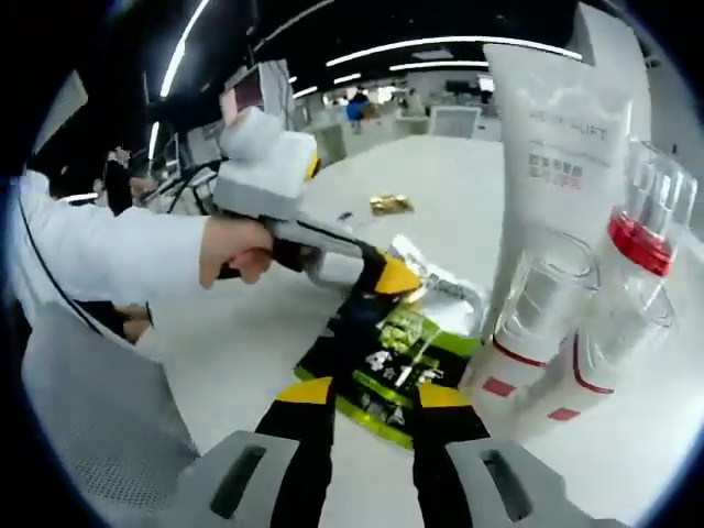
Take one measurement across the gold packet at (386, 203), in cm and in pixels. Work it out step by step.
Actual size ≈ 6.4 cm
Edges: (371, 206), (409, 201)
Size in pixels = √((409 - 371)² + (206 - 201)²) = 38 px
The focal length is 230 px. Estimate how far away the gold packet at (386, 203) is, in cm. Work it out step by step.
Depth = focal length × actual size / size in pixels = 230 × 6.4 / 38 = 38.7 cm
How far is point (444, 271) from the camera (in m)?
0.228
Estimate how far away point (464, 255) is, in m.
0.248
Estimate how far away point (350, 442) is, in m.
0.123
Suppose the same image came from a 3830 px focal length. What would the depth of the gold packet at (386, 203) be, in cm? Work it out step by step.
Depth = focal length × actual size / size in pixels = 3830 × 6.4 / 38 = 645.1 cm
